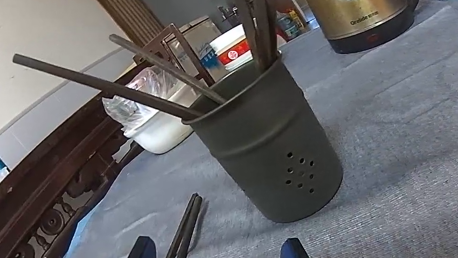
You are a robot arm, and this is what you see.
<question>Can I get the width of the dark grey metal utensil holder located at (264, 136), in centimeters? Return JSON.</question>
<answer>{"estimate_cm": 6.8}</answer>
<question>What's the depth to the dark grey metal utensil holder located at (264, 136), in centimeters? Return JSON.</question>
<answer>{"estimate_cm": 15.9}</answer>
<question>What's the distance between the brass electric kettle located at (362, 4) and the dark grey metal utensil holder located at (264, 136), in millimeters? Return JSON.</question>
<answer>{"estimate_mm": 291}</answer>
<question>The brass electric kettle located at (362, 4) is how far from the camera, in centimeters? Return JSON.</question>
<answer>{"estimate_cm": 29.3}</answer>
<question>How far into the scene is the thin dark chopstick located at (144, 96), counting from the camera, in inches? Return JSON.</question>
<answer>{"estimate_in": 6.9}</answer>
